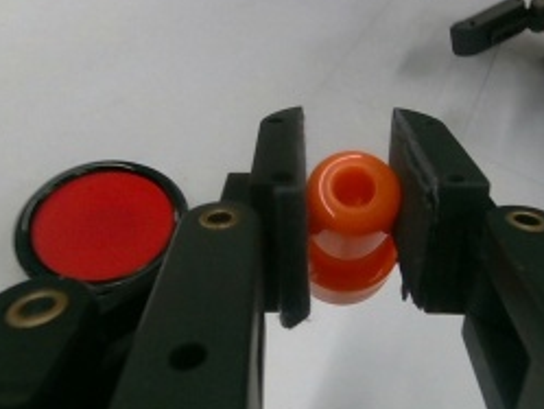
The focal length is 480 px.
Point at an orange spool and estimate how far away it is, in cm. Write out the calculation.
Position in the image: (355, 191)
Edges: (352, 152), (352, 302)
Size in the image = 302 − 152 = 150 px
True size ≈ 3.5 cm
Distance from the camera = focal length × true size / size in the image = 480 × 3.5 / 150 = 11.2 cm
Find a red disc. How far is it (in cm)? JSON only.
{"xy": [103, 221], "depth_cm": 19.7}
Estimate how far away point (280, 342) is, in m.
0.19
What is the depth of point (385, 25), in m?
0.35
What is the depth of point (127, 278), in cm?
18.4
